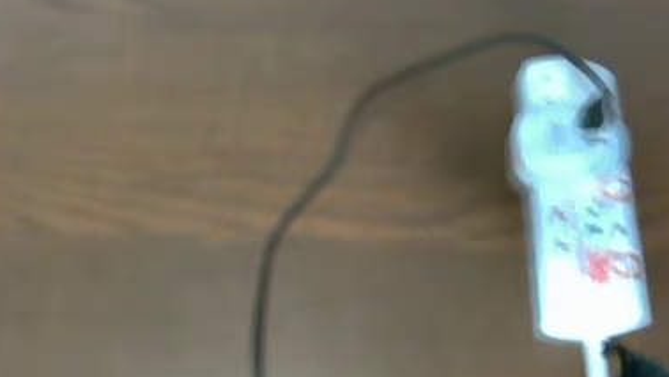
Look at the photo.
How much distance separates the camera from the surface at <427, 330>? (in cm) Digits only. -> 40.2
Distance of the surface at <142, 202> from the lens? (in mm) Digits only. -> 455
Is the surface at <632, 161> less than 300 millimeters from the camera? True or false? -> false
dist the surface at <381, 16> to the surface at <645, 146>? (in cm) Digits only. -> 23.1
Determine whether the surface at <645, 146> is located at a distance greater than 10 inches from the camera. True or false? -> true
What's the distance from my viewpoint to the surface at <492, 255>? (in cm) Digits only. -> 41.8
